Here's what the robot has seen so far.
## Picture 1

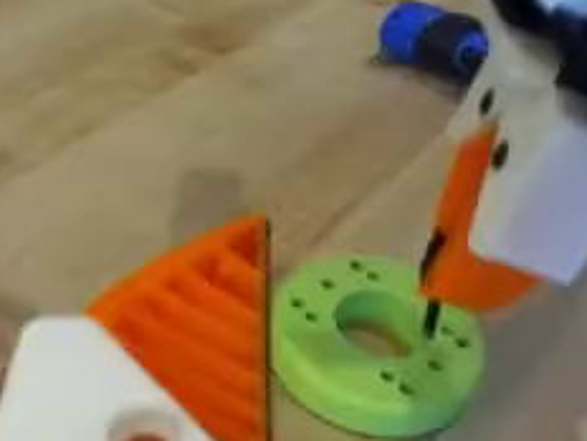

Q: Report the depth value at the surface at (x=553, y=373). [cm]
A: That's 39.9 cm.
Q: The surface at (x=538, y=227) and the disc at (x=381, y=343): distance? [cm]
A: Roughly 14.4 cm.
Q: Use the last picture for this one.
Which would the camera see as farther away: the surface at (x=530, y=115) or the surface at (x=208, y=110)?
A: The surface at (x=208, y=110), by depth.
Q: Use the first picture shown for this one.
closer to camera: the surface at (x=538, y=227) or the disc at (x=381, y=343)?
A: Pretty sure it's the surface at (x=538, y=227).
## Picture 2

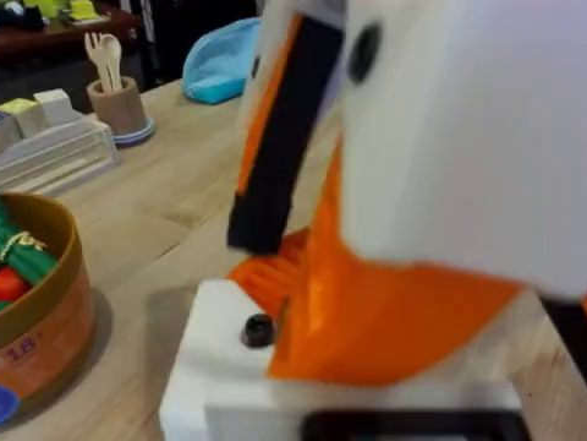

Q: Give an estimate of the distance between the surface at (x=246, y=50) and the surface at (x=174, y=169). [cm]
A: It comes to 28.1 cm.
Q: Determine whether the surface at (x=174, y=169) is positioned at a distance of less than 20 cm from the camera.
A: No.
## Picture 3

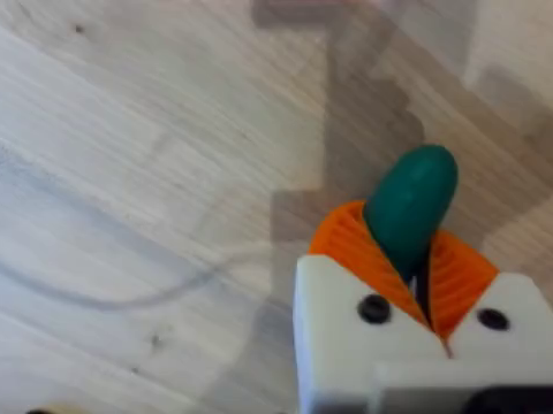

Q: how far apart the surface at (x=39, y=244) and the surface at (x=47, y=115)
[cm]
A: Roughly 6.6 cm in a straight line.
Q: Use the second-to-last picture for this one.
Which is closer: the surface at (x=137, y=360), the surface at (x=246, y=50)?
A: The surface at (x=137, y=360) is the nearer one.
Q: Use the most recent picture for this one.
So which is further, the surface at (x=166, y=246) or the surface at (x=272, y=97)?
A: That would be the surface at (x=166, y=246).
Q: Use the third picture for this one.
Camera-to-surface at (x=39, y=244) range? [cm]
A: Looks like 20.6 cm.
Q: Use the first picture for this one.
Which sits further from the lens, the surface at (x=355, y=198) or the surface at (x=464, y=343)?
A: The surface at (x=355, y=198), by depth.
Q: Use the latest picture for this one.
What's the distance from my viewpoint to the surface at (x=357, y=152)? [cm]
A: 18.8 cm.
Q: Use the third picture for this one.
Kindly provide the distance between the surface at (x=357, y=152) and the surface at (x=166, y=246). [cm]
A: Best guess: 10.3 cm.
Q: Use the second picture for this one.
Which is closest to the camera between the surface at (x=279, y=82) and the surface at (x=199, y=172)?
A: The surface at (x=279, y=82) is the nearer one.
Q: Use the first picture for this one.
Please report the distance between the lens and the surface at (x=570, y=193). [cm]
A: 25.6 cm or so.
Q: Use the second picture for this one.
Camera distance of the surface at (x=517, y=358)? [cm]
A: Roughly 33.4 cm from the viewpoint.
